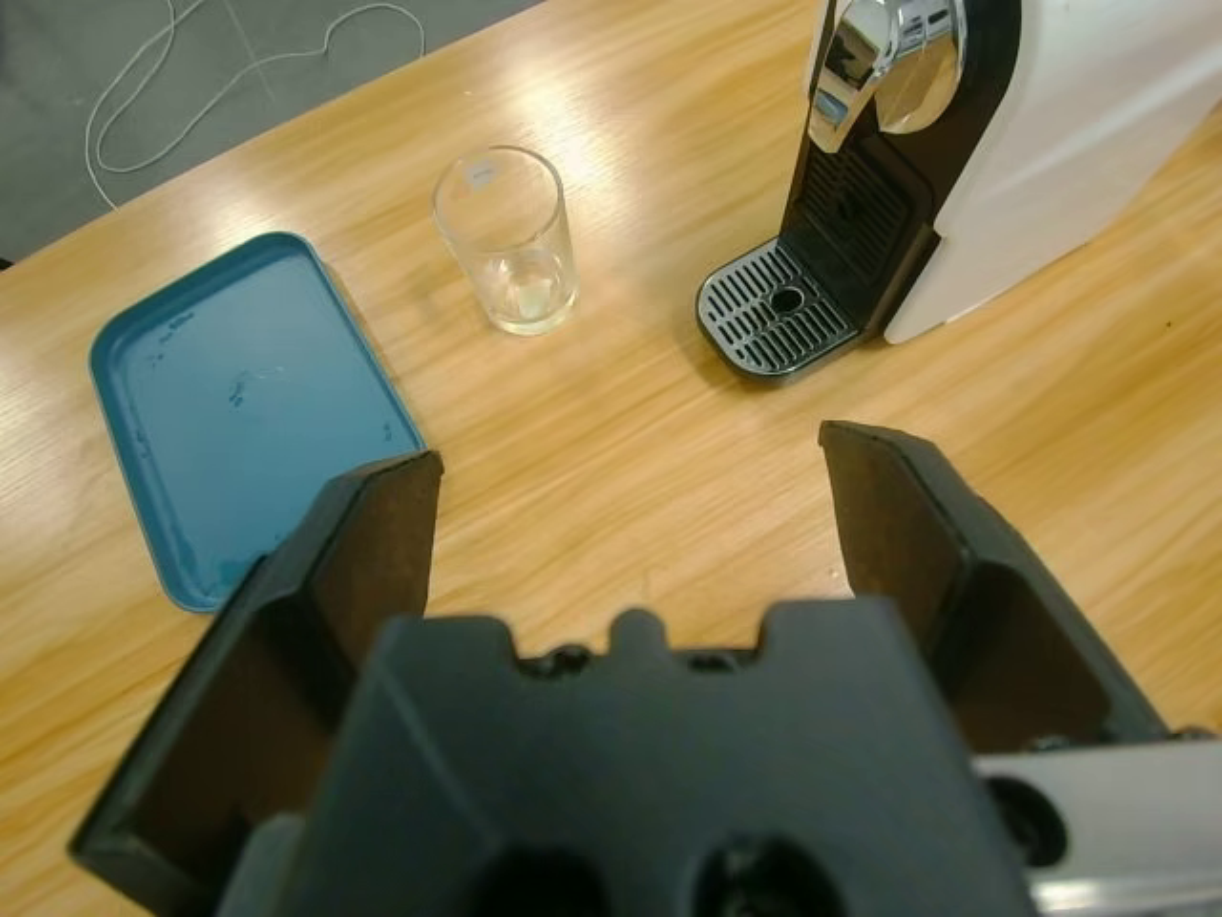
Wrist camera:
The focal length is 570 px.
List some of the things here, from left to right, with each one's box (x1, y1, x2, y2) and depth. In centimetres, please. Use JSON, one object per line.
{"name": "blue tray", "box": [90, 233, 422, 611], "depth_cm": 37.6}
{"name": "clear glass cup", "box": [433, 145, 579, 334], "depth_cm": 36.5}
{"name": "white coffee machine", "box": [697, 0, 1222, 378], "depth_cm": 22.0}

